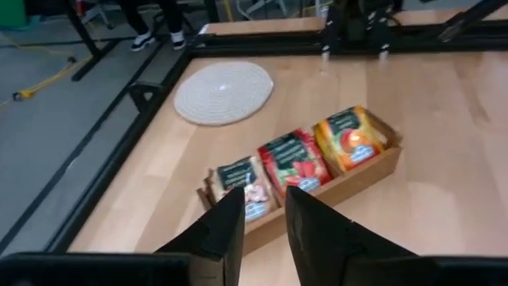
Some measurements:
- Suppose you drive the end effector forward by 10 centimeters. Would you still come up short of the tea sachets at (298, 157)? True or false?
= True
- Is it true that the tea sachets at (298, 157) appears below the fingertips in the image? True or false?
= False
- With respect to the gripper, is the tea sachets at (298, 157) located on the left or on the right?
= right
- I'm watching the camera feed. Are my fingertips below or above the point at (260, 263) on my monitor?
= Above
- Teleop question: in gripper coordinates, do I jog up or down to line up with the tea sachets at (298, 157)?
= Down
